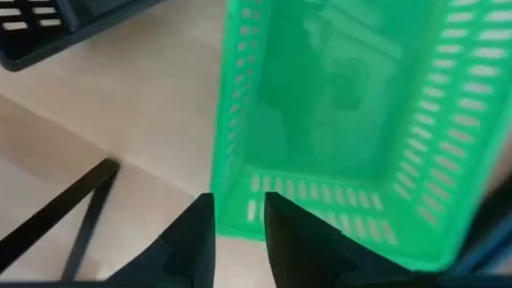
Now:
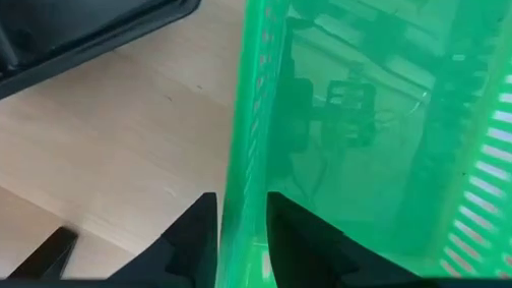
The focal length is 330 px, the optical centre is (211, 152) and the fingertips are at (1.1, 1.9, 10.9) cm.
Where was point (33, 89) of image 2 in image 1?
[86, 45]
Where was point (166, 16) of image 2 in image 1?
out of view
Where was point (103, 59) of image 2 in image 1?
[137, 19]
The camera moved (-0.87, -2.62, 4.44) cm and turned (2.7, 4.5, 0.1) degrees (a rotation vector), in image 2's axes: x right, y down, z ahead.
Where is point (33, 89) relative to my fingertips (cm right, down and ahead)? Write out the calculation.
Same point in image 1: (86, 45)
Lens distortion: small
Without the rotation = (86, 45) rotated by (-2.7, -4.5, -0.1) degrees = (57, 59)
Disparity in y = 59 - 89 = -30 px
Pixels from centre = 59 - 152 = -93 px
Depth = (focal length * move down - pixels from centre * move ahead) / disparity = (330 * (-2.62) - (-93) * 4.44) / (-30) = (-864.6 - (-412.92)) / (-30) = -451.68 / (-30) = 15.1 cm
Right of the camera = (x - centre x) * depth / focal length = (33 - 211) * 15.1 / 330 = -8.1 cm
Down from the camera = (y - centre y) * depth / focal length = (89 - 152) * 15.1 / 330 = -2.9 cm
From the fingertips = (right, down, depth) - fingertips = (-8.1, -2.9, 15.1) - (1.1, 1.9, 10.9) = (-9.2, -4.8, 4.2) cm
Between the fingers? no
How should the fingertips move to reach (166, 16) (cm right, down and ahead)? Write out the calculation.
Same point in image 1: out of view, so can't triangulate
Depth by eye ~ 9.4 cm
Right of the camera = (x - centre x) * depth / focal length = (166 - 211) * 9.4 / 330 = -1.3 cm
Down from the camera = (y - centre y) * depth / focal length = (16 - 152) * 9.4 / 330 = -3.9 cm
From the fingertips = (right, down, depth) - fingertips = (-1.3, -3.9, 9.4) - (1.1, 1.9, 10.9) = (-2.4, -5.8, -1.5) cm
Between the fingers? no
